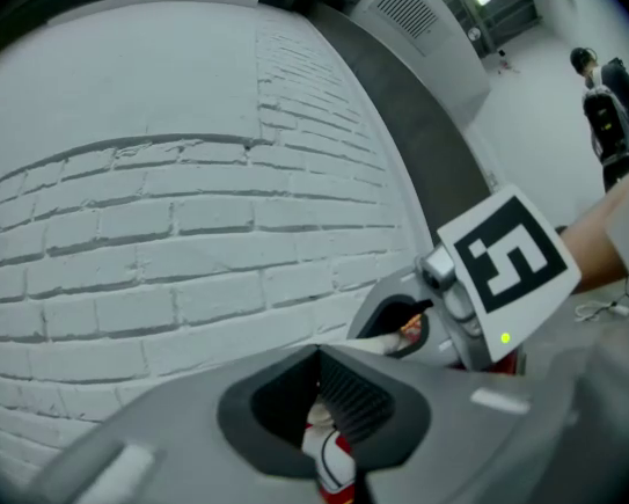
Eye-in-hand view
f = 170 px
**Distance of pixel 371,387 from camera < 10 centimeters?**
Yes.

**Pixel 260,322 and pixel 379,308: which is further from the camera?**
Pixel 260,322.

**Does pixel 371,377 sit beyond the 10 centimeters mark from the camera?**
No.

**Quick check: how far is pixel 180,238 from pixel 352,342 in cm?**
25.5 centimeters.

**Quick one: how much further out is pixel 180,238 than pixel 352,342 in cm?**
6.8 centimeters.

